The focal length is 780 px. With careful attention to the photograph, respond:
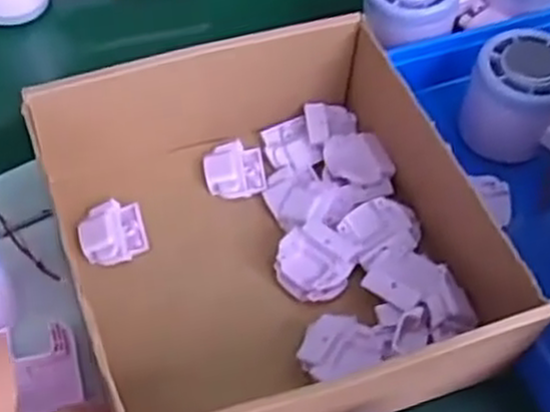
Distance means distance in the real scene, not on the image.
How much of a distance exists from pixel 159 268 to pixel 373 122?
15.6 cm

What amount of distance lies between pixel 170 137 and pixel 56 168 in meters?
0.073

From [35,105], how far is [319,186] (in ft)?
0.525

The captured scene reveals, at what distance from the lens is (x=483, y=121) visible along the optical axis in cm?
45.5

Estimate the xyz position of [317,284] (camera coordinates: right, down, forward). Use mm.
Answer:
(22, 41, 409)

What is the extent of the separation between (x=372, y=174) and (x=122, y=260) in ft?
0.484

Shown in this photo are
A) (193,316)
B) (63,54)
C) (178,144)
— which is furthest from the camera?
(63,54)

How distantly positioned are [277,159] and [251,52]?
0.207 ft

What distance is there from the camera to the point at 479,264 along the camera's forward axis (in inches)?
15.48

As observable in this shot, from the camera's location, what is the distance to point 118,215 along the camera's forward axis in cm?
42.5

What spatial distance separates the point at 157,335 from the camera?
39.7 cm

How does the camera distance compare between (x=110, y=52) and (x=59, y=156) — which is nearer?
(x=59, y=156)

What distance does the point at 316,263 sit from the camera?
414 millimetres

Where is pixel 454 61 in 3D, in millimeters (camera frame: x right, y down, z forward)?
(107, -86, 486)

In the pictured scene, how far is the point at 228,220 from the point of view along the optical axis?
1.455 feet

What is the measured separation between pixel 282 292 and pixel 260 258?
25mm

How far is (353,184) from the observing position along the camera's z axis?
1.469ft

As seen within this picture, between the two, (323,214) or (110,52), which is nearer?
(323,214)

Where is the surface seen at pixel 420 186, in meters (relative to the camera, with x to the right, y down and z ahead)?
(0.078, -0.010, 0.434)

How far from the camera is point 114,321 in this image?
0.397 metres

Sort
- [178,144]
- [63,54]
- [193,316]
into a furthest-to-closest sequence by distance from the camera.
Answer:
1. [63,54]
2. [178,144]
3. [193,316]

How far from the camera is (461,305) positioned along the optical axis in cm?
39.5

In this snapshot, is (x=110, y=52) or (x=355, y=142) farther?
(x=110, y=52)
